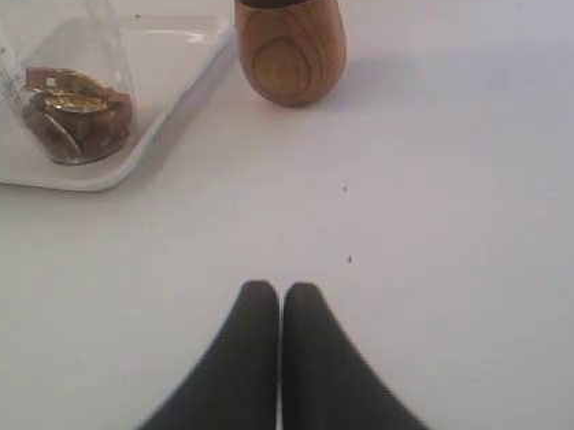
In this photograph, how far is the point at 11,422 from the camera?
0.309m

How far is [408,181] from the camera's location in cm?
39.2

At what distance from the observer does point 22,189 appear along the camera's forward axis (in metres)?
0.455

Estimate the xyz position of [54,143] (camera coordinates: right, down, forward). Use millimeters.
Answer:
(-156, -48, 447)

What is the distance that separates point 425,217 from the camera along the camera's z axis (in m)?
0.367

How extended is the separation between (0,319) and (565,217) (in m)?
0.298

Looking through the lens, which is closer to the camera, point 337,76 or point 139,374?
point 139,374

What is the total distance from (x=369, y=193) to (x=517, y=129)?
10.3 cm

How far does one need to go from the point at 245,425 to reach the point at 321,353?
0.065 ft

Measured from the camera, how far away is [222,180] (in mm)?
424

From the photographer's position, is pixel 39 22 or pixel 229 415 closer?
pixel 229 415

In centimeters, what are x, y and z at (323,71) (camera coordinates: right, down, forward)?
(2.5, -9.8, 45.6)

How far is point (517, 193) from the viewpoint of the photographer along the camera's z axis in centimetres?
36.9

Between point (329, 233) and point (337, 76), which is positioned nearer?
point (329, 233)

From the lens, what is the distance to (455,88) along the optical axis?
46.1cm

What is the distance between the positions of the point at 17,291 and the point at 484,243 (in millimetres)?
252

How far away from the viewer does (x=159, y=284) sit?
14.21 inches

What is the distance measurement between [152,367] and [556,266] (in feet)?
0.640

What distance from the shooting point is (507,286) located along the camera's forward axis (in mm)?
321

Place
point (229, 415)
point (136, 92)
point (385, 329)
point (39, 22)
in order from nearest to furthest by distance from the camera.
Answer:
point (229, 415) < point (385, 329) < point (39, 22) < point (136, 92)

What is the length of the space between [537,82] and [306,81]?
6.02 inches

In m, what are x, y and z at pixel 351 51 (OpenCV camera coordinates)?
(0.051, -0.130, 0.529)

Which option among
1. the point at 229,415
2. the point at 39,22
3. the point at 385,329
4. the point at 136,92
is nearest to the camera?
the point at 229,415
